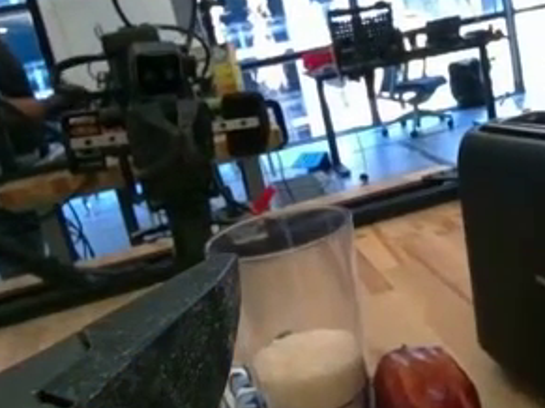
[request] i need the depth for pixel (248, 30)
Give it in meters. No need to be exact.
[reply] It's roughly 4.25 meters from the lens.
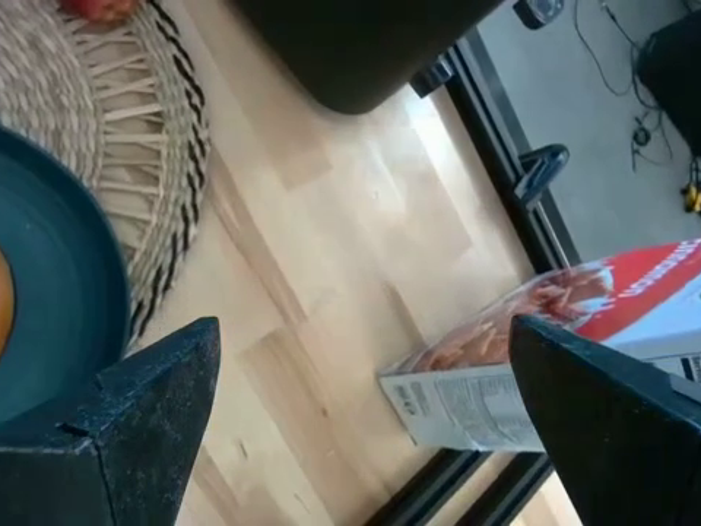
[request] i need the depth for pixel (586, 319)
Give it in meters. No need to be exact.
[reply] It's roughly 0.26 meters from the lens.
